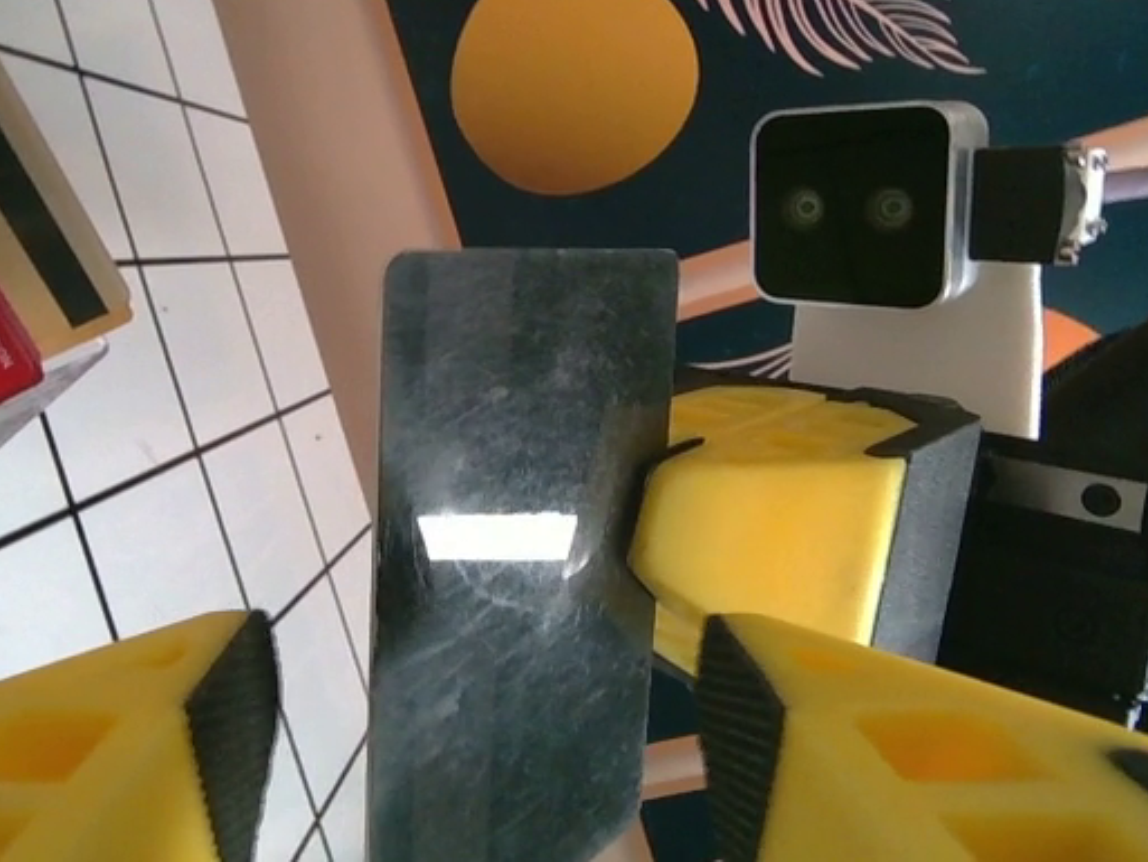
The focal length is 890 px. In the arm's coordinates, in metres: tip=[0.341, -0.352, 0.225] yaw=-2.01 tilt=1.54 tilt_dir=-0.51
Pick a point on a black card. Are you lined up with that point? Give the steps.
Black card: at (524, 504)
Where the gripper would land if lowered straight down: left of the image
Offset right in the image ≈ 0.003 m
Offset up in the image ≈ 0.025 m
Image right, in the arm's axes = (cos(yaw), sin(yaw)) = (cos(-2.01), sin(-2.01)) = (-0.425, -0.905)
Image up, in the arm's axes = (-sin(yaw), cos(yaw)) = (0.905, -0.425)
Move = offset right × image right + offset up × image up = 0.003 × (-0.425, -0.905) + 0.025 × (0.905, -0.425) = (0.021, -0.013) m
Target = tip + move = (0.341, -0.352) + (0.021, -0.013) = (0.362, -0.365) m
Distance to move = √(0.021² + (-0.013)²) = 0.025 m
Lined up (within 0.02 m)? 0.025 ≥ 0.02, so no
